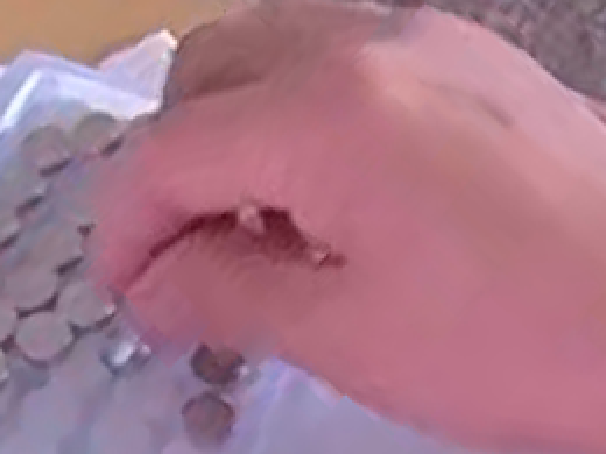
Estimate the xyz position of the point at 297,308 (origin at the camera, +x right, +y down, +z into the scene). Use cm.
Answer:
(-0.1, 1.4, 28.4)

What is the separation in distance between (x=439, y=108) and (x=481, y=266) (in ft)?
0.088

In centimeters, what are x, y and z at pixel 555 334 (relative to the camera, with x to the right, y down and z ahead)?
(4.2, 1.8, 26.9)

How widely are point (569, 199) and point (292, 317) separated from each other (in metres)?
0.054

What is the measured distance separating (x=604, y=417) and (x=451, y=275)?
1.38 inches

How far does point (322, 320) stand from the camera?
281mm

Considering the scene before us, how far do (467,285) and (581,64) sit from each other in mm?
1094

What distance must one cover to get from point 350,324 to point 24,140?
0.117 meters

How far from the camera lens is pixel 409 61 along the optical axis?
273 millimetres

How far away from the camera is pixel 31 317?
334 millimetres

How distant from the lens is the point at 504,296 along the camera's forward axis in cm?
26.9

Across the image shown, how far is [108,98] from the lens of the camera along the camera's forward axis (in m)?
0.372

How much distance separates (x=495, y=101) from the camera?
27.4 cm

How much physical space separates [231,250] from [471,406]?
0.051m

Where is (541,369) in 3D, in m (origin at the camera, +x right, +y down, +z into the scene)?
(0.040, 0.024, 0.271)

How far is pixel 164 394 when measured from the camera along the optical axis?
328 millimetres

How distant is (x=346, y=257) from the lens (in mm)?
275

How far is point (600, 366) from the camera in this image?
26.9 centimetres
